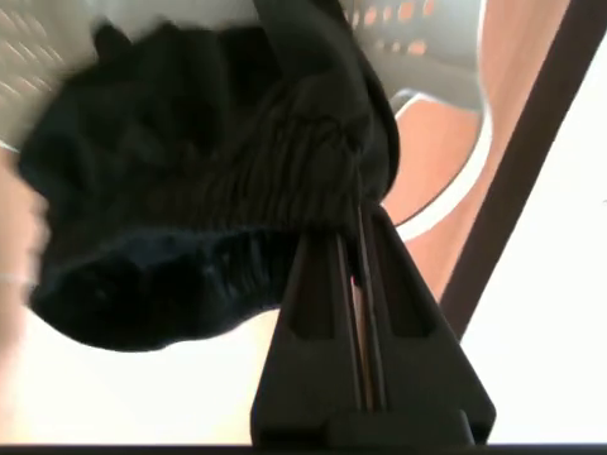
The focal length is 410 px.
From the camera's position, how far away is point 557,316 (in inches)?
22.46

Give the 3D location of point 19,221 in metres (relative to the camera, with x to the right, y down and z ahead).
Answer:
(-0.386, -0.008, 0.569)

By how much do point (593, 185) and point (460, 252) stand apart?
24.3cm

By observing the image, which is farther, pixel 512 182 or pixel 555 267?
pixel 512 182

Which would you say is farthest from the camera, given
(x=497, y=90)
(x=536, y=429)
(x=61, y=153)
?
(x=497, y=90)

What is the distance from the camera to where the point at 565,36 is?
0.637 m

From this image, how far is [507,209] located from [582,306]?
19.9 cm

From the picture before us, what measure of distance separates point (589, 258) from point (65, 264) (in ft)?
1.986

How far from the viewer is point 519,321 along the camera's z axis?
0.629 m

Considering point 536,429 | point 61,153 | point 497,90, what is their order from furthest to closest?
point 497,90, point 536,429, point 61,153

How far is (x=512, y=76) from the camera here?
2.139 ft

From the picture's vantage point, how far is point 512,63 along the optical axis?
0.645 meters

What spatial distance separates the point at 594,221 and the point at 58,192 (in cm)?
62.0

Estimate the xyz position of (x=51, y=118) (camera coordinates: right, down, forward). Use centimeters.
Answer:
(-14.7, -6.4, 24.4)

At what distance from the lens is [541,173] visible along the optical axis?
0.632 meters

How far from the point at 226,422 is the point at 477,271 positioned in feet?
1.715

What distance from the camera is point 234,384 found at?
0.720m

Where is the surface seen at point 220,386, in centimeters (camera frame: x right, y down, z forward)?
(-14.2, 27.4, 71.5)

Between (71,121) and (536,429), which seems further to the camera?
(536,429)

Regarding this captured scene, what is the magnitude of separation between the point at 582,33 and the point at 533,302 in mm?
423

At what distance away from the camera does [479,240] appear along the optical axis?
728 millimetres

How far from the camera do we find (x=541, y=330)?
587 millimetres

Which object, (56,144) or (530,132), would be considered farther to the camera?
(530,132)
